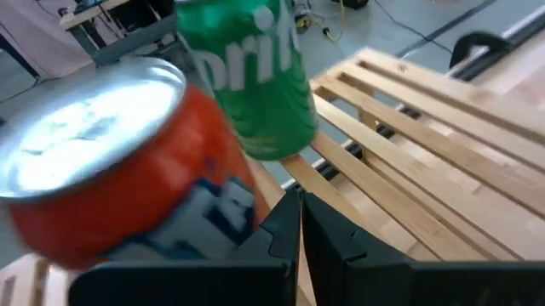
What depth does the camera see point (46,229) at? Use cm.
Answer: 8cm
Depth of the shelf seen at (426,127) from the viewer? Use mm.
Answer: 193mm
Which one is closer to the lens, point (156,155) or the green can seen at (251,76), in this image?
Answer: Point (156,155)
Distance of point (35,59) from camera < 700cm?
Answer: Yes
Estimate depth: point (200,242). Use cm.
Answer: 9cm
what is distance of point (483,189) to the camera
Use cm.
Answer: 16cm
